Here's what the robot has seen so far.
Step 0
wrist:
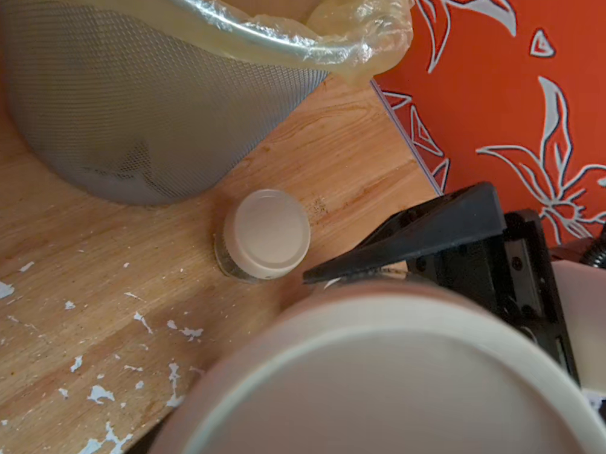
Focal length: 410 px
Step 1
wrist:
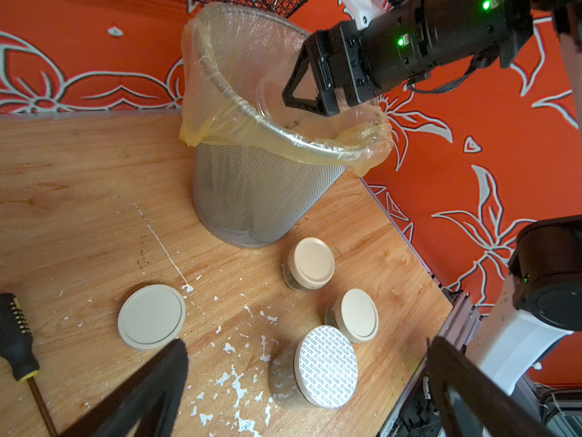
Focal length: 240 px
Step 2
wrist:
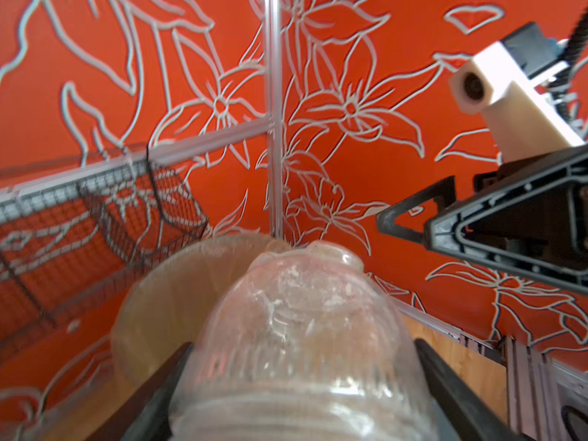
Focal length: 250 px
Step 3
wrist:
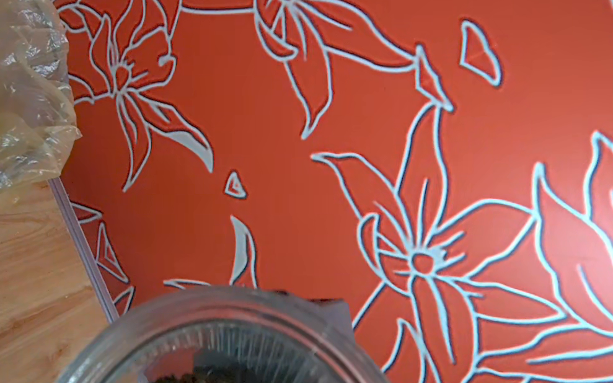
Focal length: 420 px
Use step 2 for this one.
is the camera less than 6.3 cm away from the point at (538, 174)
No.
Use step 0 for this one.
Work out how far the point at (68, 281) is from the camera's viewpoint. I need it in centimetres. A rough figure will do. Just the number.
40
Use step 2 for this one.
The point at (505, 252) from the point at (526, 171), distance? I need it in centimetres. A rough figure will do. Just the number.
4
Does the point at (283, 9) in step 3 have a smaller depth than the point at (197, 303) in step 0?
No.
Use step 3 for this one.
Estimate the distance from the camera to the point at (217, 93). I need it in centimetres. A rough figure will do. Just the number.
63
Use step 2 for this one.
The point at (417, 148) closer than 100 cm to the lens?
Yes.
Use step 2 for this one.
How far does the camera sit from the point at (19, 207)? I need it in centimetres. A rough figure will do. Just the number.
35
